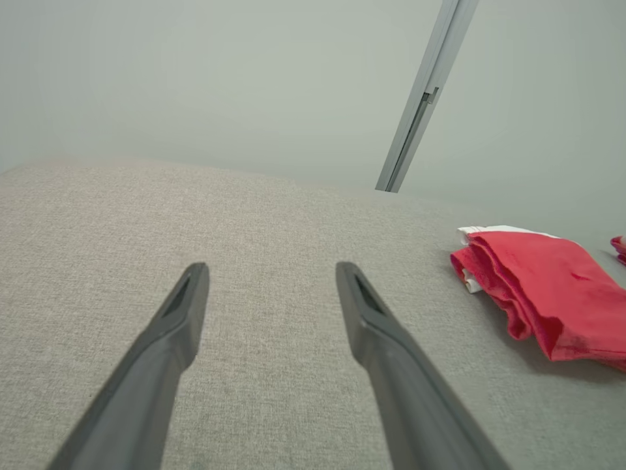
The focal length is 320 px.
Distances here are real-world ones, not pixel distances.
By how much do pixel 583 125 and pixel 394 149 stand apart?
44.4 cm

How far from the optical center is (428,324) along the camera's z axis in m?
0.270

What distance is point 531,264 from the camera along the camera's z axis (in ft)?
0.989

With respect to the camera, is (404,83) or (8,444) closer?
(8,444)

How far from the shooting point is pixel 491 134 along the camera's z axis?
77.4 cm

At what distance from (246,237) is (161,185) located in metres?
0.148

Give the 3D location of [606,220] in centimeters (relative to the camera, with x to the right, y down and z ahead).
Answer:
(81.6, -3.9, 94.9)

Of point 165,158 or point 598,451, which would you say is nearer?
point 598,451

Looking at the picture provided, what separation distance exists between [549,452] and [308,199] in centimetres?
31.5

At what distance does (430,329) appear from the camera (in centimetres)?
26.4

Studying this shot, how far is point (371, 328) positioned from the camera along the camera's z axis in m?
0.079

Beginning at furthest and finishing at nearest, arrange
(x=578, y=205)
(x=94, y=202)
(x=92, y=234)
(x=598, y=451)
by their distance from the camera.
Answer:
(x=578, y=205), (x=94, y=202), (x=92, y=234), (x=598, y=451)

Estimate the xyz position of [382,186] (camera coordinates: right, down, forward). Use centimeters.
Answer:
(17.0, -12.1, 81.8)

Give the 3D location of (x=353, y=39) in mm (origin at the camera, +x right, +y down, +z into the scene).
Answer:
(77, -378, 618)

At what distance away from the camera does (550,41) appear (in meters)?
0.669

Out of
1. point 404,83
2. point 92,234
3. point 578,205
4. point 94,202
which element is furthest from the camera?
point 578,205

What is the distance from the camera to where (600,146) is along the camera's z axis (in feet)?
2.677

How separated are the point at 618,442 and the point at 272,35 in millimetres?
696

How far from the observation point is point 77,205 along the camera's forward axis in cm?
30.1

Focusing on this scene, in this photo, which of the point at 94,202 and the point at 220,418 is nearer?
the point at 220,418

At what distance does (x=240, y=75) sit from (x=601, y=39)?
744 mm

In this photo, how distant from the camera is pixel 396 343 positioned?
0.075 meters

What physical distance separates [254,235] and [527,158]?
0.784 metres
